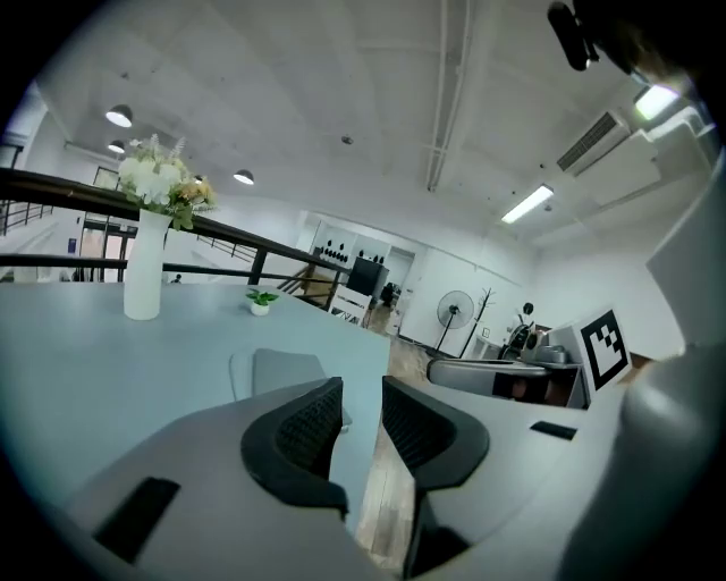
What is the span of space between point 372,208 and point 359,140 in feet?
4.947

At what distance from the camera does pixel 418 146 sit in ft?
7.991

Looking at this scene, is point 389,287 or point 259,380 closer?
point 259,380

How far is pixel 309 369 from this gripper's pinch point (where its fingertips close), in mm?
319

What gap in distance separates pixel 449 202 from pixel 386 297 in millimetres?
3356

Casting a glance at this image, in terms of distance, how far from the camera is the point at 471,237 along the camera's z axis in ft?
10.961

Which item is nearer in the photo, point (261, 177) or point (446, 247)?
point (446, 247)

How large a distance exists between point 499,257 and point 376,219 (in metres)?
2.945

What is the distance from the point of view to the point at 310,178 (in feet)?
13.182

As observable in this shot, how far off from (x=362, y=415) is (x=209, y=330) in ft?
1.352

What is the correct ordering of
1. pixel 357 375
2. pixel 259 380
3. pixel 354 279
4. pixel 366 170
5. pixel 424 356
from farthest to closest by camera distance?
pixel 366 170, pixel 424 356, pixel 354 279, pixel 357 375, pixel 259 380

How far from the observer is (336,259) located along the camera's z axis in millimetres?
5918

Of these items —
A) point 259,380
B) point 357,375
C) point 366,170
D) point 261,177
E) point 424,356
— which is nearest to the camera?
point 259,380

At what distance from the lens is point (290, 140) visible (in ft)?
10.500

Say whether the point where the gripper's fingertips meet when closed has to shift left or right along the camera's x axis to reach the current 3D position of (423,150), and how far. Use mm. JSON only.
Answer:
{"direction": "right", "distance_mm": 1077}

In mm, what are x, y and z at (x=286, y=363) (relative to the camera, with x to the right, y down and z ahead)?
(-174, 161, 355)

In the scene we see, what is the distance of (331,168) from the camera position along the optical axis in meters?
3.919

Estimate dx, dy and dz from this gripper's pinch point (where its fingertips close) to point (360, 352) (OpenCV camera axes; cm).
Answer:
(-1.8, 15.9, 48.5)

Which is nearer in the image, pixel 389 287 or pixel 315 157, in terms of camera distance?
pixel 315 157

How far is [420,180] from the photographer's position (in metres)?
3.465

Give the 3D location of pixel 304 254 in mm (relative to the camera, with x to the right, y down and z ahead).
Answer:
(-499, -327, 1403)

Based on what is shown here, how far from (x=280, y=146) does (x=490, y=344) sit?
6.873 m

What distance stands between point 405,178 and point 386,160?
2.236 ft

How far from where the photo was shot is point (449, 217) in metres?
3.431

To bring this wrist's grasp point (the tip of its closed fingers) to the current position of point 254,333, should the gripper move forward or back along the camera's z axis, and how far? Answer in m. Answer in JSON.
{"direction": "forward", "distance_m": 0.325}

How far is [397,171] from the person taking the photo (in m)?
3.500

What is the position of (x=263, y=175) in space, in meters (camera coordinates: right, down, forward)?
(-3.027, -3.596, 4.204)
